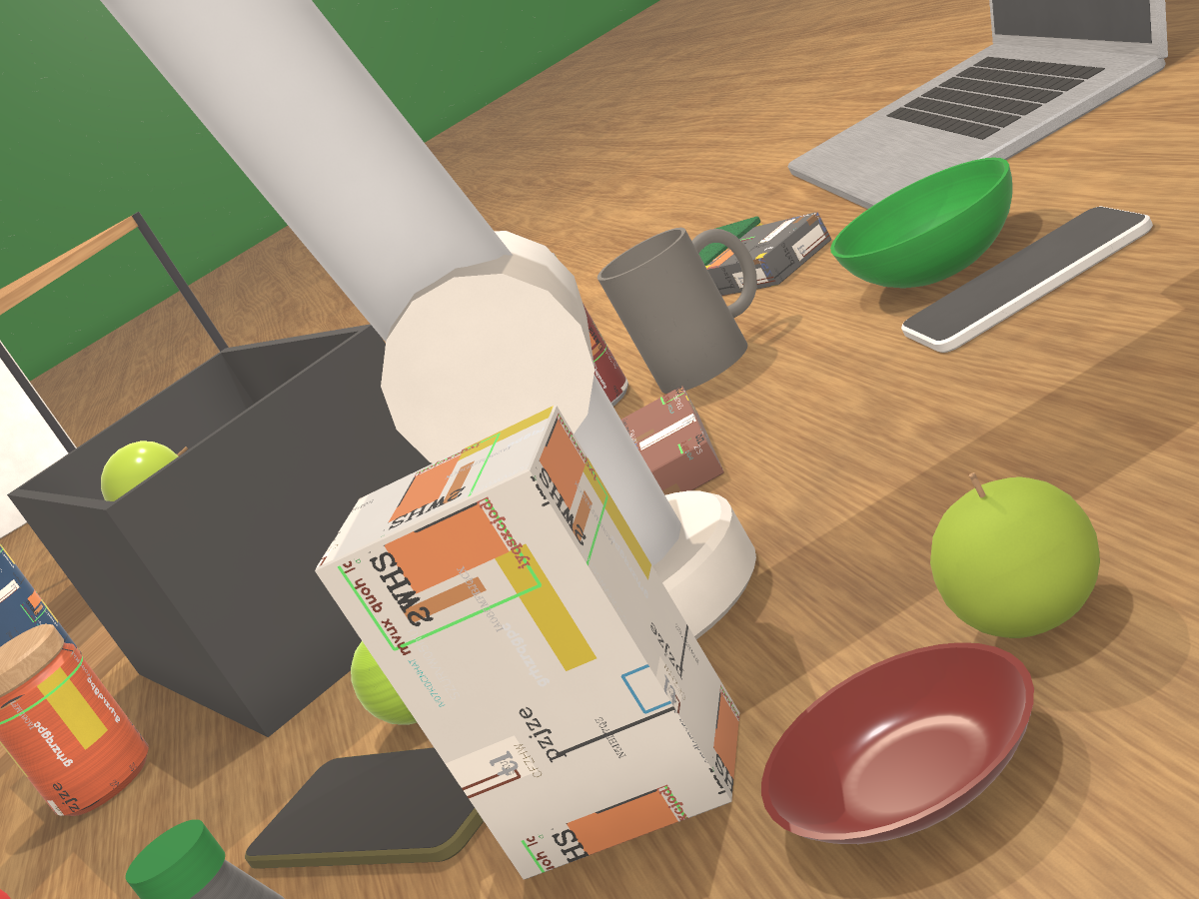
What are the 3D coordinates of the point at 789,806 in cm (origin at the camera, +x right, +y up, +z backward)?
(7.0, -13.1, -57.5)

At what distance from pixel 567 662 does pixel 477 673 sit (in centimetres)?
3.7

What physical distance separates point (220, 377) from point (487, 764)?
2.213 feet

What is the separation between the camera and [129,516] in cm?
90.6

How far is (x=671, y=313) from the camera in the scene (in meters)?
1.096

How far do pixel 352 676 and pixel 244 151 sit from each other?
28.9cm

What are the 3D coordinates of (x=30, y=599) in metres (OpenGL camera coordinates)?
(-0.456, -0.121, -1.256)

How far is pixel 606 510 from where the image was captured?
636mm

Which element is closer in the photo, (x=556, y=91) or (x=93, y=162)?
(x=556, y=91)

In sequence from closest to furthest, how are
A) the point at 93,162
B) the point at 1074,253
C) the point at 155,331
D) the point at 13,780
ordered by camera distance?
the point at 1074,253 → the point at 13,780 → the point at 155,331 → the point at 93,162

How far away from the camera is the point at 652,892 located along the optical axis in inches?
23.58

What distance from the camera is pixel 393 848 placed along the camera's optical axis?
2.366ft

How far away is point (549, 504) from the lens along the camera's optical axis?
1.907ft

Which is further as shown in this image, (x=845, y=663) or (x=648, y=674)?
(x=845, y=663)

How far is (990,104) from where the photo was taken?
52.35 inches

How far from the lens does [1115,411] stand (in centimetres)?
74.9

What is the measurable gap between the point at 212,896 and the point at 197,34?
374 mm
